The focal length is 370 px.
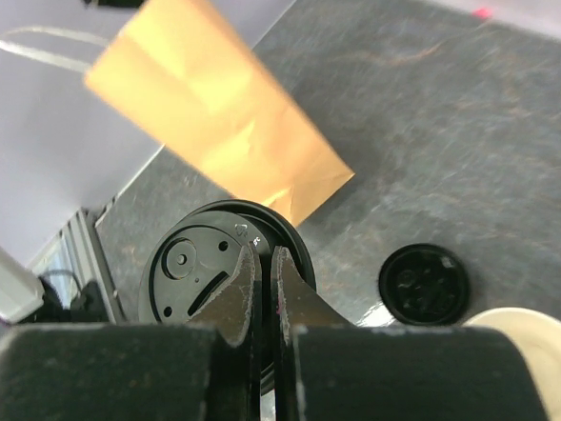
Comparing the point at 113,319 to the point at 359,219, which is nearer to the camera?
the point at 359,219

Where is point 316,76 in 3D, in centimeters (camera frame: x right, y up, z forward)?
(6.0, 22.3, 61.8)

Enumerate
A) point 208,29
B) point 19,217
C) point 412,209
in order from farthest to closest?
point 19,217 > point 412,209 > point 208,29

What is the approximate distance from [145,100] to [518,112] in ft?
1.342

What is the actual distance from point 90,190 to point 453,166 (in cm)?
74.7

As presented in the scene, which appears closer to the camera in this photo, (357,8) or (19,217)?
(357,8)

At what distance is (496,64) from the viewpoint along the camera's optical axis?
465 millimetres

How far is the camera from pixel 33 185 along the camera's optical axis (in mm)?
757

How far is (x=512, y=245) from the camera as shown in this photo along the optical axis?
38.1 centimetres

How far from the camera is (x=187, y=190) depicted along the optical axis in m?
0.676

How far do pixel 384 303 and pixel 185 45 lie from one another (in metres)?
0.317

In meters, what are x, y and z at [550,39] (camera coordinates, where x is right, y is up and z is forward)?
(0.322, 0.204, 0.442)

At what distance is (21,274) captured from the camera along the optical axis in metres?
0.527

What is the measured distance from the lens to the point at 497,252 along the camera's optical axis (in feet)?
1.264

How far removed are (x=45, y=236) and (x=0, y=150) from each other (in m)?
0.234

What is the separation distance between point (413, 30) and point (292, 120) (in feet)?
1.007

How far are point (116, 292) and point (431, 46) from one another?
0.654 metres

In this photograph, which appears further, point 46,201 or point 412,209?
point 46,201

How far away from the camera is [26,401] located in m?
0.030

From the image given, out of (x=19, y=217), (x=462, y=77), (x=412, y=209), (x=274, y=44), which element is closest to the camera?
(x=412, y=209)

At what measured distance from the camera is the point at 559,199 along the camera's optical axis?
375 mm

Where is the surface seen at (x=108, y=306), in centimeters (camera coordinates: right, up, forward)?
(-30.8, -17.1, 66.0)

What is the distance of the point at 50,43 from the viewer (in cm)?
62.3
